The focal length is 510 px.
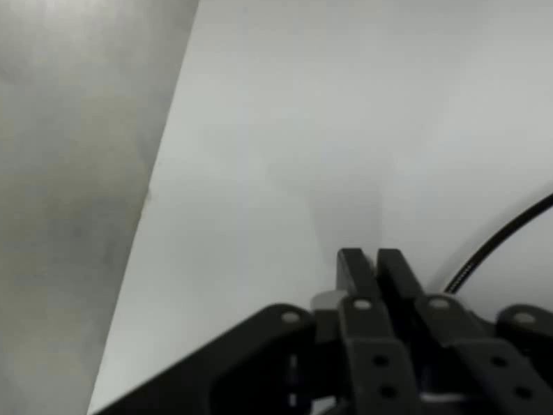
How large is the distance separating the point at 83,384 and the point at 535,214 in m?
0.178

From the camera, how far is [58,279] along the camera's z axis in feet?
0.609

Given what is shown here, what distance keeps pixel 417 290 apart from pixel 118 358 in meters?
0.113

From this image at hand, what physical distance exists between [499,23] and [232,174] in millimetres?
106

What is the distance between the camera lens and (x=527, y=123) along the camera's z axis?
0.598 feet

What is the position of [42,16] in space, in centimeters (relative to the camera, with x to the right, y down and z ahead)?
(-7.8, -6.4, 17.6)

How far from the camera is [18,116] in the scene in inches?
7.06

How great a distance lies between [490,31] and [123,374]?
0.179 metres

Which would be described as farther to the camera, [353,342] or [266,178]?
[266,178]

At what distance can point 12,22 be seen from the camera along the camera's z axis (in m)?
0.176

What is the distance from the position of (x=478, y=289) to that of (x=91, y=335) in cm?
14.4

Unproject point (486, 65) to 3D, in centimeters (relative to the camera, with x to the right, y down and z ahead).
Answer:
(7.3, -5.0, 18.0)

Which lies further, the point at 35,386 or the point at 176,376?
the point at 35,386

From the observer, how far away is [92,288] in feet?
0.611

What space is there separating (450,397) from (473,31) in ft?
0.431

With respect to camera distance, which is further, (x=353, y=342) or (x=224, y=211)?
(x=224, y=211)

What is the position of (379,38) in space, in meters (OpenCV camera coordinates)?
(0.035, -0.058, 0.178)

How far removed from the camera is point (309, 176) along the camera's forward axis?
182 millimetres

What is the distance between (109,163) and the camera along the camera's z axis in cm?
18.2

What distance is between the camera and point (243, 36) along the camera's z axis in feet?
0.580

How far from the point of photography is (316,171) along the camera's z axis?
0.597 ft
